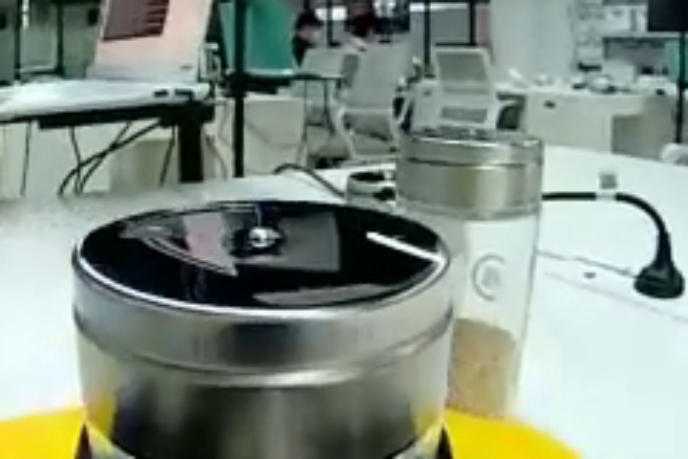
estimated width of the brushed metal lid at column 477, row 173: 1.1 inches
